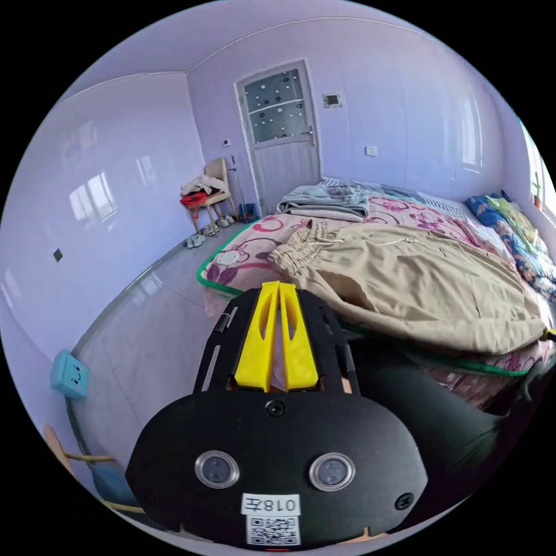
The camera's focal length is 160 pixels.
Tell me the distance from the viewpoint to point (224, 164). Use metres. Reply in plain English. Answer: Point (224, 164) sits 2.08 metres from the camera.
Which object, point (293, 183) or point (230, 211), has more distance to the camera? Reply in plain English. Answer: Between point (293, 183) and point (230, 211), the one lying at greater depth is point (230, 211).
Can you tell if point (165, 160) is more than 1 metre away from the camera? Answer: Yes
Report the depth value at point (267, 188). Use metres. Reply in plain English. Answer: From where the picture was taken, point (267, 188) is about 2.25 metres away.
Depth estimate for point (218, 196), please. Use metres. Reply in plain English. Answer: From the look of it, point (218, 196) is 2.14 metres from the camera.
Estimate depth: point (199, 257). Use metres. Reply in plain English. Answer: In this image, the depth of point (199, 257) is roughly 2.05 metres.
